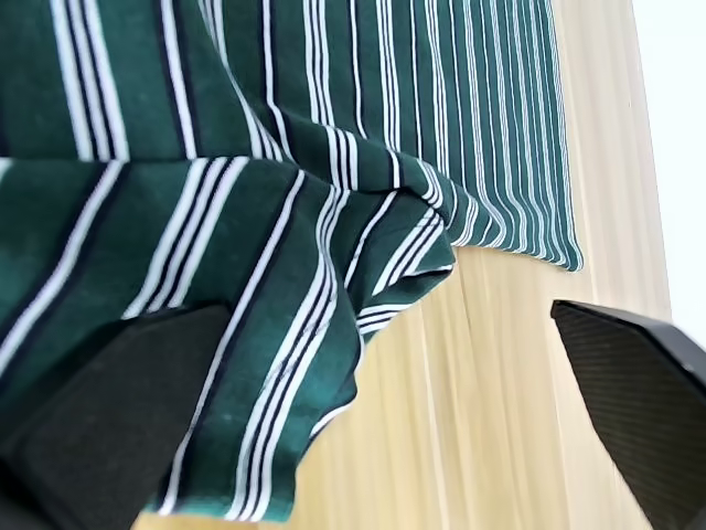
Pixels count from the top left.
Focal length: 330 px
Relative to the camera, the spot at (583, 388) sits at a depth of 0.086 m.
The z-distance from the camera to the spot at (216, 48) is 0.108 m.
Of the pair the spot at (452, 306) and the spot at (377, 322), the one farther out is the spot at (452, 306).
